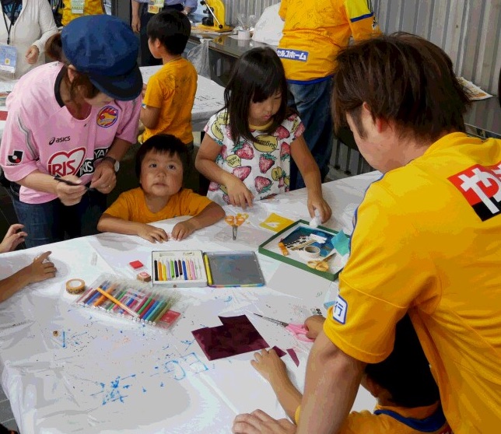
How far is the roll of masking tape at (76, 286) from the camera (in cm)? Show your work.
Edges: (65, 286), (85, 286)
Real size ≈ 5.6 cm
Apparent size = 85 − 65 = 20 px
Focal length ≈ 550 px
Depth = focal length × real size / apparent size = 550 × 5.6 / 20 = 154.0 cm
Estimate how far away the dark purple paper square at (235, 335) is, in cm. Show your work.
Edges: (191, 332), (269, 346)
Real size ≈ 19.5 cm
Apparent size = √((269 − 191)² + (346 − 332)²) = 79 px
Depth = focal length × real size / apparent size = 550 × 19.5 / 79 = 135.8 cm
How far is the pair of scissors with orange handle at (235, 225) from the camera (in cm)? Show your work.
Edges: (246, 213), (232, 240)
Real size ≈ 10.5 cm
Apparent size = √((246 − 232)² + (240 − 213)²) = 30 px
Depth = focal length × real size / apparent size = 550 × 10.5 / 30 = 192.5 cm
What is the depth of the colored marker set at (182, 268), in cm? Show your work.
Edges: (151, 270), (205, 269)
Real size ≈ 15.9 cm
Apparent size = √((205 − 151)² + (270 − 269)²) = 54 px
Depth = focal length × real size / apparent size = 550 × 15.9 / 54 = 161.9 cm
